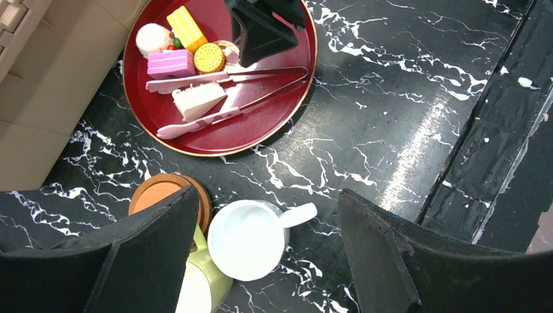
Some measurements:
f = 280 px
Between the white cake slice at <196, 99> and the white mug at <248, 235>, the one closer to the gripper's fingertips is the white mug.
With respect to the red plate at <225, 138>, the fingertips show up on the right side of the frame.
The answer for where the white mug at <248, 235> is vertically in the image relative to the red plate at <225, 138> is down.
